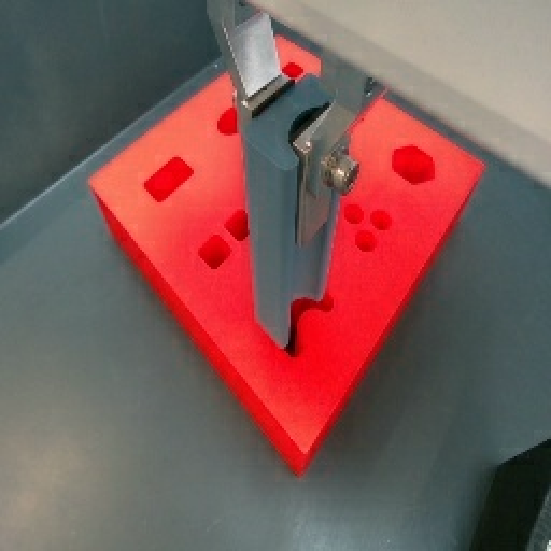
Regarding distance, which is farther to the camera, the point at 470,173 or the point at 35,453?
the point at 470,173

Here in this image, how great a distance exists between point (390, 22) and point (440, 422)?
8.64 inches

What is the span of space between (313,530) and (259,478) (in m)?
0.040

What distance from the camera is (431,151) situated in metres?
0.274

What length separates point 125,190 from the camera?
25.9 cm

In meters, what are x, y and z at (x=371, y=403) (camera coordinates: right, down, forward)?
(0.072, 0.068, 0.236)

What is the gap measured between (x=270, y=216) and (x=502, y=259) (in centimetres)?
25.3

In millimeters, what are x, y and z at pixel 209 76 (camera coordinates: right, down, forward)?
(-73, -184, 412)

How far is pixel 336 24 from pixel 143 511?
0.223m

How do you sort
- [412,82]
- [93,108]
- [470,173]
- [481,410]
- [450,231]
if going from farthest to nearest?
[93,108], [450,231], [470,173], [481,410], [412,82]

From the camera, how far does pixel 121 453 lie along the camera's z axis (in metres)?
0.223

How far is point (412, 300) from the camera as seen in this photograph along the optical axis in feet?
0.891

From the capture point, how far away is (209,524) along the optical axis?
0.204m

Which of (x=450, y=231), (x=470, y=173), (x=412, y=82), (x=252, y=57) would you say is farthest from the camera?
(x=450, y=231)

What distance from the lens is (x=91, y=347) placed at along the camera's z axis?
0.839 feet

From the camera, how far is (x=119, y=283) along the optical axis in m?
0.282

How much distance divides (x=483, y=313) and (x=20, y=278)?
1.261ft

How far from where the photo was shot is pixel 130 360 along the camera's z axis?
0.251 m

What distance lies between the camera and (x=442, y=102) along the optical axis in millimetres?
65

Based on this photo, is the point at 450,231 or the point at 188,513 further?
the point at 450,231

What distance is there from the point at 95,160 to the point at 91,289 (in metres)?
0.126

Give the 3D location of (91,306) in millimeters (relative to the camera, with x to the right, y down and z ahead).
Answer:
(-145, 19, 272)
